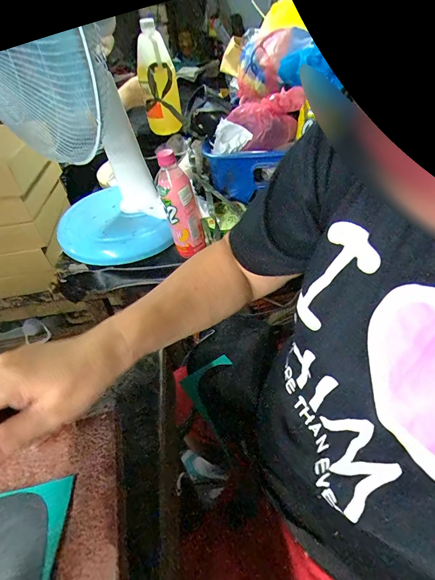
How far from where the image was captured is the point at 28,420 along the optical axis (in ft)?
0.694

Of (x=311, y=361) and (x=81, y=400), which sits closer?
(x=81, y=400)

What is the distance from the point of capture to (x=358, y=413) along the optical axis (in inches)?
9.57

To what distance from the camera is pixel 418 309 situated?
190 millimetres

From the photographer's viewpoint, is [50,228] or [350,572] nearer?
[350,572]

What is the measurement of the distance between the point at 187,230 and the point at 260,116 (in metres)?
0.258

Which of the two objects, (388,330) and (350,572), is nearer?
(388,330)

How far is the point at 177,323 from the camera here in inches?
12.46

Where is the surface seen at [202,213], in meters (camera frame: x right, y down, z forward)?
(-0.029, -0.152, 0.639)

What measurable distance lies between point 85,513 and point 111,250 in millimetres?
500

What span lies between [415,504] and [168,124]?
87.9cm

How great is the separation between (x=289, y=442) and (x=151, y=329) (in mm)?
251

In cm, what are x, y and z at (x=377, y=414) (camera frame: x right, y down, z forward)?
(11.3, 8.8, 22.8)

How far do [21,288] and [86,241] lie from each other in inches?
19.42

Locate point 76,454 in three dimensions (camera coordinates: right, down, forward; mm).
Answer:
(-123, 143, 280)

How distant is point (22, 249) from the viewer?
849 millimetres

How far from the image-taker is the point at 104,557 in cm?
22.8

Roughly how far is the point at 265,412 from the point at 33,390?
1.010ft

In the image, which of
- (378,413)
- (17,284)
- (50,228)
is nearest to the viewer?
(378,413)

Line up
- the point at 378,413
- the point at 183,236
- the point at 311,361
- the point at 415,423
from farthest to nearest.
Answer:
the point at 183,236 > the point at 311,361 > the point at 378,413 > the point at 415,423

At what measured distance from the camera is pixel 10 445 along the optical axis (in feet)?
0.667

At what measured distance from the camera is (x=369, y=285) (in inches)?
8.52

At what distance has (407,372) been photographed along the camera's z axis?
202 mm
